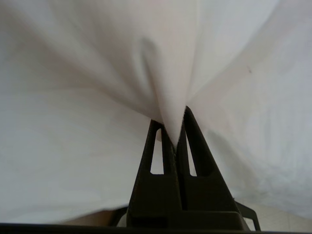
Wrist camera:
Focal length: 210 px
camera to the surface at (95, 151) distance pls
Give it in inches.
8.5in

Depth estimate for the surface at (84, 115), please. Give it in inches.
8.1in

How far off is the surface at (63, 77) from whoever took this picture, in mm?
199mm

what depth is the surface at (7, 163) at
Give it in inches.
7.5in

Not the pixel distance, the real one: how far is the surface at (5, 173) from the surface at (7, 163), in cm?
0.9cm

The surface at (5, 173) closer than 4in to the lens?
no

